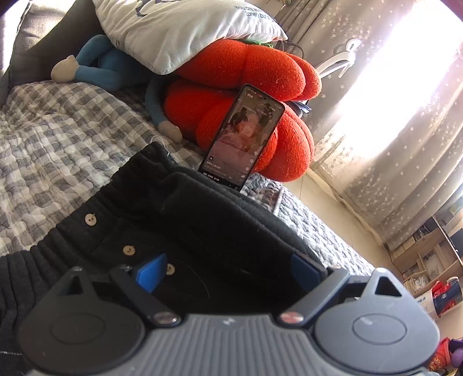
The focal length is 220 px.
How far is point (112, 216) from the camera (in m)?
0.181
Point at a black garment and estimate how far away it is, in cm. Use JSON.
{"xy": [205, 212], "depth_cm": 16.9}
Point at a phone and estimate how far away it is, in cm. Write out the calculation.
Pixel: (246, 128)
Edges: (220, 126), (263, 149)
Size in pixels = sqrt((263 - 220)^2 + (149 - 126)^2) = 49 px
Physical size: about 7.5 cm
Depth = focal length * physical size / size in pixels = 220 * 7.5 / 49 = 33.7 cm
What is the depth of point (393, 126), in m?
1.431
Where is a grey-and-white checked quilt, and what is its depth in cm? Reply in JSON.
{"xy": [66, 137], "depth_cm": 24.1}
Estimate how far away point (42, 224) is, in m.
0.156
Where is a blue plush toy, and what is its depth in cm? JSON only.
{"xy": [118, 71], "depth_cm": 34.1}
